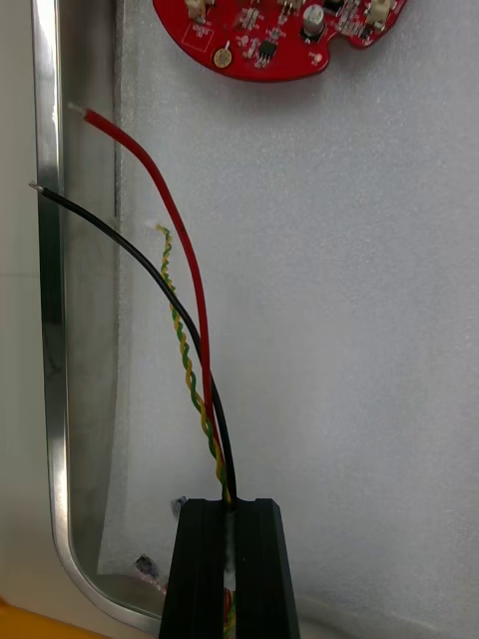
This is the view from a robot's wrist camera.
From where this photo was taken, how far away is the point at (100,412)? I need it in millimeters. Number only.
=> 178
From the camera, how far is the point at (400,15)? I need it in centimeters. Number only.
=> 12.6
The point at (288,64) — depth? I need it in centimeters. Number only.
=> 12.5
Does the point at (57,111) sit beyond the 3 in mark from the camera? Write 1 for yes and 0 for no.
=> 1
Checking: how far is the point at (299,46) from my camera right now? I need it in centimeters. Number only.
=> 12.3
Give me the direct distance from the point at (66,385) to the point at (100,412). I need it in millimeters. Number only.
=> 25
